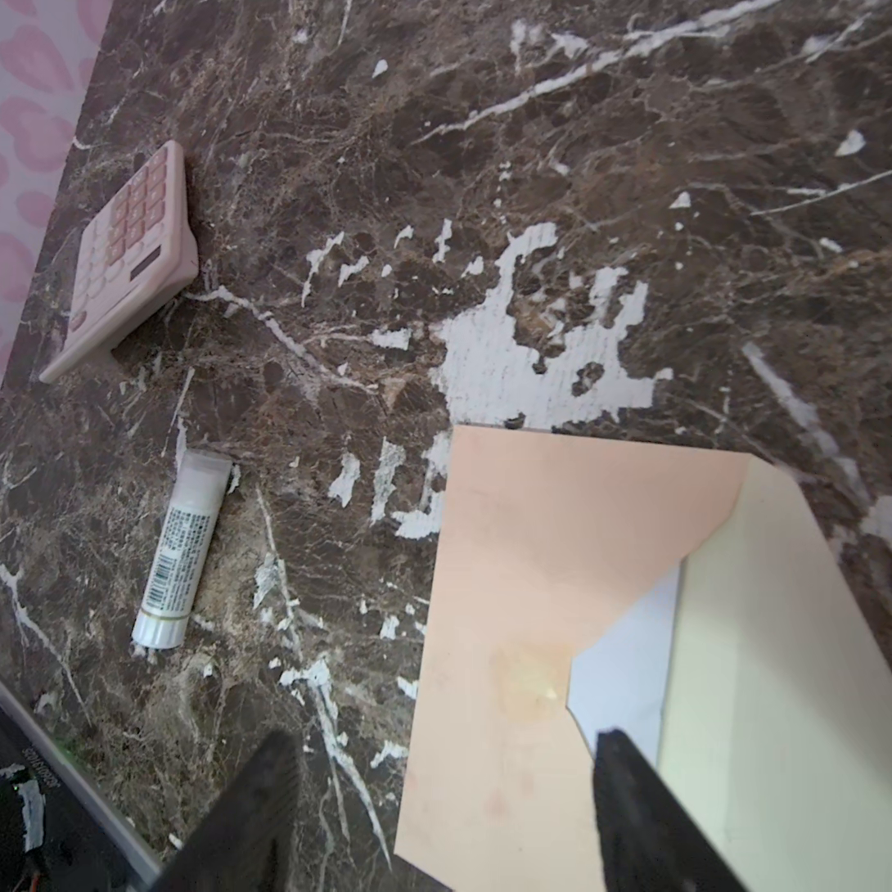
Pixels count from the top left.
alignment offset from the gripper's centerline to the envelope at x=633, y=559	right 69 mm and down 43 mm
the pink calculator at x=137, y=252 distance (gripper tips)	359 mm
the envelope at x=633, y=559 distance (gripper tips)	117 mm
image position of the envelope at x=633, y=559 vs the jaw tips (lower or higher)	higher
